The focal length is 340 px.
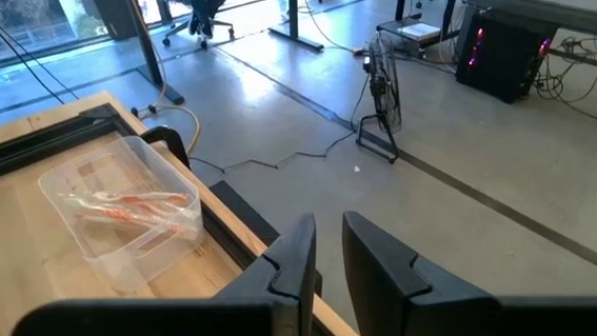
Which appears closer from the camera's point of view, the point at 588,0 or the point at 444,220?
the point at 444,220

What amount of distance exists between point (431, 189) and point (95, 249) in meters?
1.602

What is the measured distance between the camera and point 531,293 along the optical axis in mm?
1294

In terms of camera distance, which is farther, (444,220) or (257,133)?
(257,133)

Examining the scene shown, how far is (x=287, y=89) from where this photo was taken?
103.27 inches

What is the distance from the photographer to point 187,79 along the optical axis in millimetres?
2794

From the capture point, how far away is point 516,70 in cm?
226.6

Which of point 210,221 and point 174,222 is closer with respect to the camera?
point 174,222

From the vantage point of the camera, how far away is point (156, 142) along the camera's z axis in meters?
0.607

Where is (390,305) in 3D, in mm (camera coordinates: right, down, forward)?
(18, 26, 65)

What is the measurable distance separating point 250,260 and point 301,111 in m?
2.015

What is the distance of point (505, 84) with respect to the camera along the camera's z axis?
93.12 inches

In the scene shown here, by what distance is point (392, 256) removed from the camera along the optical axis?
0.239 feet

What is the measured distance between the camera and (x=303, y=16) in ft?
12.986

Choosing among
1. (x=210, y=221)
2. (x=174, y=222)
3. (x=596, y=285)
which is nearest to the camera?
(x=174, y=222)

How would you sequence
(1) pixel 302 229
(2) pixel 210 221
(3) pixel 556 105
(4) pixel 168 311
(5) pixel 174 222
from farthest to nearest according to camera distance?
1. (3) pixel 556 105
2. (2) pixel 210 221
3. (5) pixel 174 222
4. (1) pixel 302 229
5. (4) pixel 168 311

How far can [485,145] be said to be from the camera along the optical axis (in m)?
2.012

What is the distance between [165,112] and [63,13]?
1826mm

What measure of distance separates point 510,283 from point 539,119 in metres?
1.407

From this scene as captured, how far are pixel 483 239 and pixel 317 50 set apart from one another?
7.599ft

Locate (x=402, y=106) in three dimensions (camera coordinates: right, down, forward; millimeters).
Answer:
(730, -428, 2377)

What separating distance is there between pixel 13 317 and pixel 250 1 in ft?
14.722

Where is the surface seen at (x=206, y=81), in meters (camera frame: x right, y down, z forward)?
(-0.745, -0.703, 2.766)
